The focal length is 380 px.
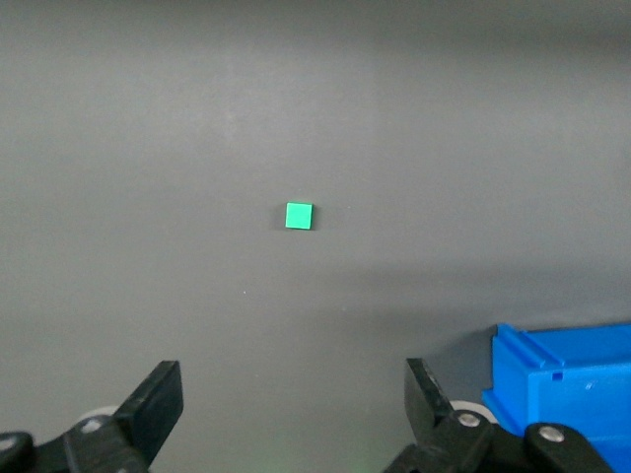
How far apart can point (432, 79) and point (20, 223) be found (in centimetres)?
66.2

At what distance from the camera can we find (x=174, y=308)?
61.2cm

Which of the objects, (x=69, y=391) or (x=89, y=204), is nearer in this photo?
(x=89, y=204)

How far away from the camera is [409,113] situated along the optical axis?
555mm

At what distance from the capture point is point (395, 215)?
0.581 meters

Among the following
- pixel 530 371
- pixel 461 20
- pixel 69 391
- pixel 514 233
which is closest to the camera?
pixel 530 371

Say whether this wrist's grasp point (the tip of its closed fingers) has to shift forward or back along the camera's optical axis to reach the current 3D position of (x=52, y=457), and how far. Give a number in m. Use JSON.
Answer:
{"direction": "back", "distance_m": 0.064}

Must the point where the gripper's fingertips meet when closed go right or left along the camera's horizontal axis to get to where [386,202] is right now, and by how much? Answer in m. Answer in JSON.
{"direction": "right", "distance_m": 0.114}

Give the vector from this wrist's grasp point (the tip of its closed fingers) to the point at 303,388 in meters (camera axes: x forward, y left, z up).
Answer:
(0.470, 0.015, -0.184)

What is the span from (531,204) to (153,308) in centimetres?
61.3

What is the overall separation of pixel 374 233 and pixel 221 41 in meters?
0.355

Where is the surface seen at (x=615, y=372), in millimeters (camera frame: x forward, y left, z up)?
(472, -370, -165)

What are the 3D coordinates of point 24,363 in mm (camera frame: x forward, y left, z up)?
(631, 491, -204)

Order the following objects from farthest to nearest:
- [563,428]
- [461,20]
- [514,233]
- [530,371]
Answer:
1. [514,233]
2. [461,20]
3. [530,371]
4. [563,428]

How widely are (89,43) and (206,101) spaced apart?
184 mm

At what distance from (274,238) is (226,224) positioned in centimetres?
7.7

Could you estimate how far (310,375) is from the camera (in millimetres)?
630

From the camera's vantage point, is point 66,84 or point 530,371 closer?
point 530,371

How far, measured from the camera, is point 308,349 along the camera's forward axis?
62.1 centimetres

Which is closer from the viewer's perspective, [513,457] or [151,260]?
[513,457]

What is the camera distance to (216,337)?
2.033 feet

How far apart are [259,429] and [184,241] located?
1.121 ft

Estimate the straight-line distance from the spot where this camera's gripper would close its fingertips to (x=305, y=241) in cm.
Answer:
43.1

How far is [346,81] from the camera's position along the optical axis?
0.548 metres

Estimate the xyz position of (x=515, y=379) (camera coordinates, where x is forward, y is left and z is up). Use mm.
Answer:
(538, -279, -198)

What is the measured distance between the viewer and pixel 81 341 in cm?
62.4

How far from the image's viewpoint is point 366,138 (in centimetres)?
56.2
